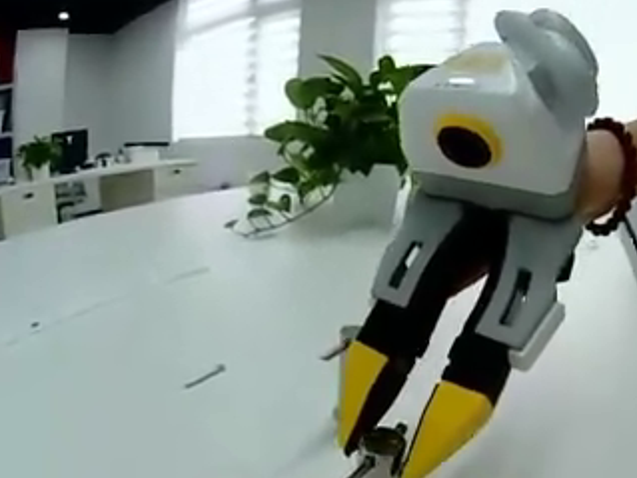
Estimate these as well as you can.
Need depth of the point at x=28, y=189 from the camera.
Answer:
231.1 cm
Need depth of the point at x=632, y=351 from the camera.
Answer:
35.4 cm
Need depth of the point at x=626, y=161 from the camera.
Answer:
17.7 cm
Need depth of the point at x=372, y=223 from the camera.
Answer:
86.4 cm
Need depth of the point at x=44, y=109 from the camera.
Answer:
414.5 cm
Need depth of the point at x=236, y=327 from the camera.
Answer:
40.0 cm
